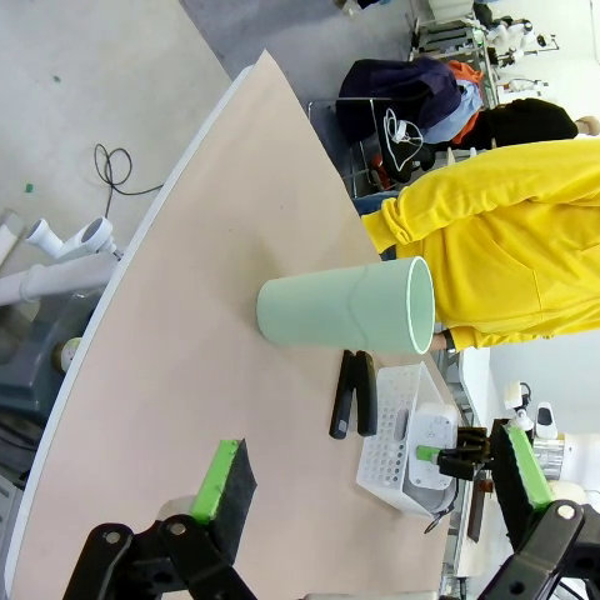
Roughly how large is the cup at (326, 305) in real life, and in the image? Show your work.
Real size ≈ 17.6 cm
Endpoints: (256, 305), (434, 305)
Apparent size = 434 - 256 = 178 px
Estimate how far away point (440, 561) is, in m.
1.125
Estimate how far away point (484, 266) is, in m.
0.873
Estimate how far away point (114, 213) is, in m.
1.201
